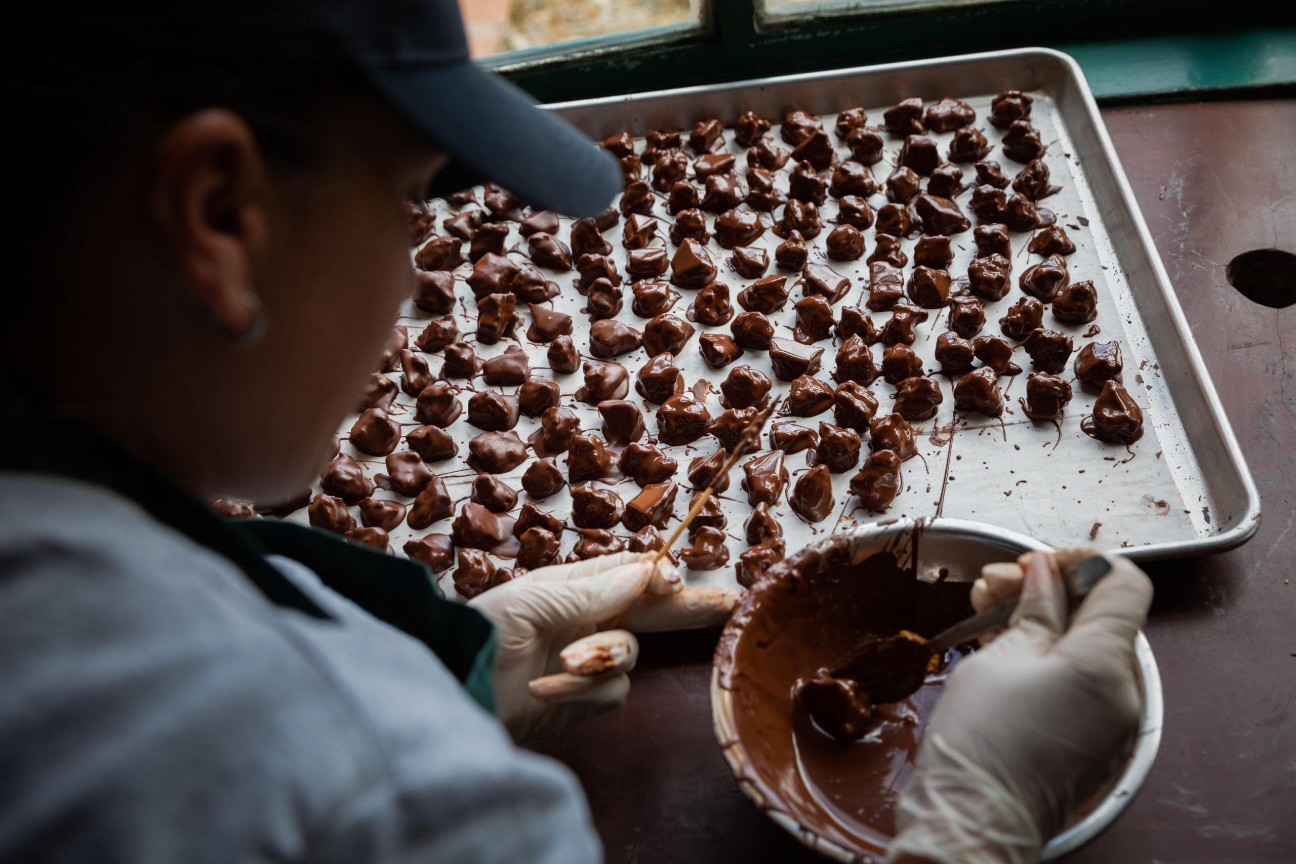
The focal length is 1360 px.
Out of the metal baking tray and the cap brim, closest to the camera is the cap brim.
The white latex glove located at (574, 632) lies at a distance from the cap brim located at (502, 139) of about 30 centimeters.
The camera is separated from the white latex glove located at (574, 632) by 71 centimeters.
